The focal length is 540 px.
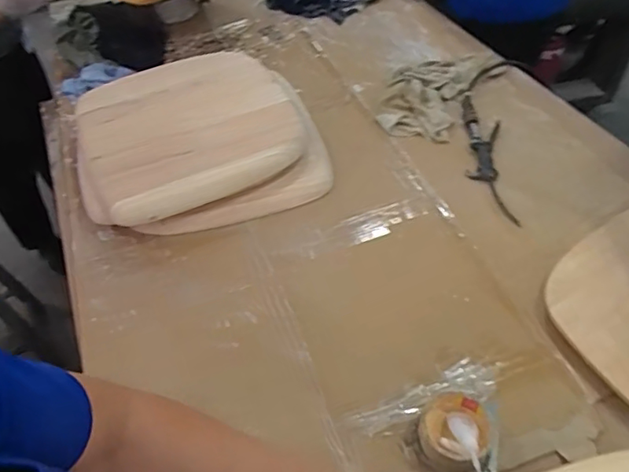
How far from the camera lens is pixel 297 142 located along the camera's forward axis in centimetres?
99.9

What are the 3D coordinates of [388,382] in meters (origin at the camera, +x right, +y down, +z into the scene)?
(0.099, 0.199, 0.744)

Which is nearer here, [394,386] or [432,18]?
[394,386]

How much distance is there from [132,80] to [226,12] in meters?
0.476

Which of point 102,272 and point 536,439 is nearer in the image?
point 536,439

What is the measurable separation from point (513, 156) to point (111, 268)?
75.8 centimetres

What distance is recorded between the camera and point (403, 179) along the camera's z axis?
1.011 m

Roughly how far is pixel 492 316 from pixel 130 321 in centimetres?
55.6

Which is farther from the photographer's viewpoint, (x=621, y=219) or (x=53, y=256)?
(x=53, y=256)

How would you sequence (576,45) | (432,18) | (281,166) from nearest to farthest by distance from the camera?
(281,166) → (432,18) → (576,45)

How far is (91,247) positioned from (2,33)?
848 mm

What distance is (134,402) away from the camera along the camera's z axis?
40.4cm

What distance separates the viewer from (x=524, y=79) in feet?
3.943

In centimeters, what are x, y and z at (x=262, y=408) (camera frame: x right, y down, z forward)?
(-7.5, 24.5, 76.5)

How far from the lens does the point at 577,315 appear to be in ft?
2.551

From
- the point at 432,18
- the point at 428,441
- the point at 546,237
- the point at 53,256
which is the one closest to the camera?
the point at 428,441

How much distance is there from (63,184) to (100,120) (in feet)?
0.505

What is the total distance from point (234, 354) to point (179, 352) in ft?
0.298

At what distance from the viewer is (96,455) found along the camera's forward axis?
383 millimetres

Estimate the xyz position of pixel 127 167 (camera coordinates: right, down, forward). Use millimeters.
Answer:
(-343, -125, 975)

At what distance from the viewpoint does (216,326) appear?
0.833 meters

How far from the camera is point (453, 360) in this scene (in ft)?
2.520

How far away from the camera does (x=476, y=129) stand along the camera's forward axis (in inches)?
41.70
